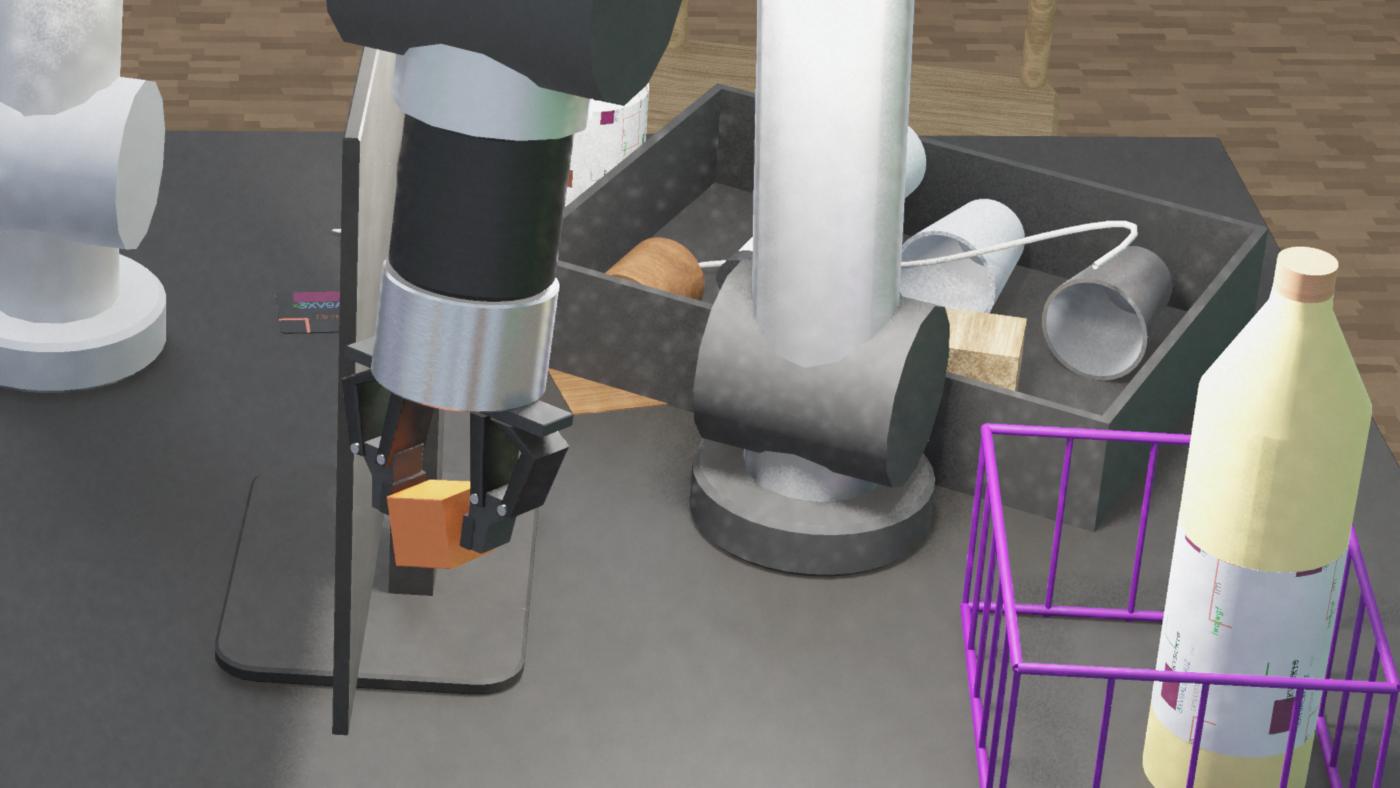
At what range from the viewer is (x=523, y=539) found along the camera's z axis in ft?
6.928

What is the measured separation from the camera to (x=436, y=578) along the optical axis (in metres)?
2.070

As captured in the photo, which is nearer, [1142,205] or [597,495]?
[597,495]

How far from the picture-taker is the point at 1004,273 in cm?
236.8

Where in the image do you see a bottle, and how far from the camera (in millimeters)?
[1261, 537], 1849 millimeters

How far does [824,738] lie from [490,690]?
184 mm

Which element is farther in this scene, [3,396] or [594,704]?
[3,396]

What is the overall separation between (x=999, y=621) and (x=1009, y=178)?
58.4 centimetres

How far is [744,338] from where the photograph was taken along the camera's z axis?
2086mm

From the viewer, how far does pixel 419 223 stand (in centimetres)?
152.5

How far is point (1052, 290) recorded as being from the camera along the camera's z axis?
2.440 metres

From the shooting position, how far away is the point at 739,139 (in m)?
2.524

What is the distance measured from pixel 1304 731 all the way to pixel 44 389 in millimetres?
806

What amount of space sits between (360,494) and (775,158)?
1.130ft

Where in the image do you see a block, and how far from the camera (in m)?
(430, 524), 1.587 m

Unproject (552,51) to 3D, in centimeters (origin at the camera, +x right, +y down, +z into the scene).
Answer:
(-5.9, -13.7, 146.4)

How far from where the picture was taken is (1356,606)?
2.125 m

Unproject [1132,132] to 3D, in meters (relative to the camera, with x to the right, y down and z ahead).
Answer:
(0.570, -0.345, 4.809)
